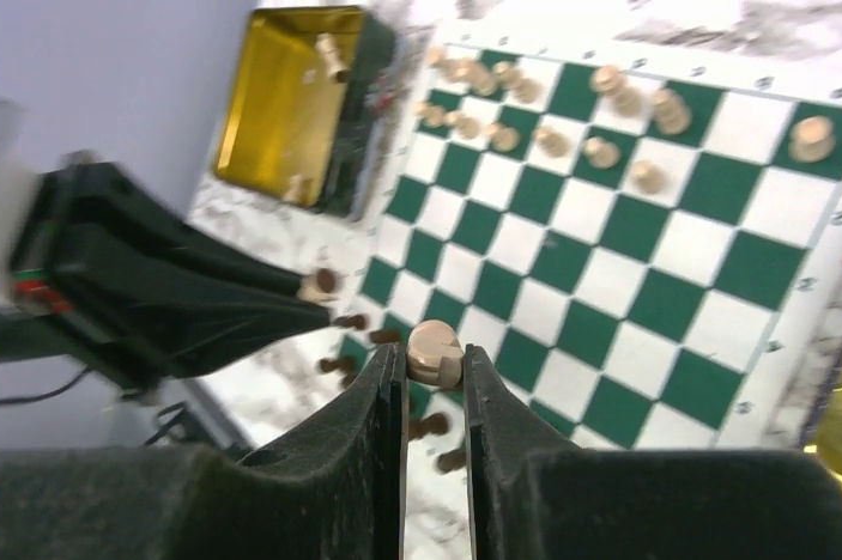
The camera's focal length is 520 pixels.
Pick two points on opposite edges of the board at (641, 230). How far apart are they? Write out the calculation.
Physical size ~ 32.2 cm
Edge pixels: (397, 154), (834, 290)
Apparent size = sqrt((834 - 397)**2 + (290 - 154)**2) = 458 px
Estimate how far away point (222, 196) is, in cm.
60.0
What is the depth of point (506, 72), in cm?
34.6
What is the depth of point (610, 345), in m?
0.329
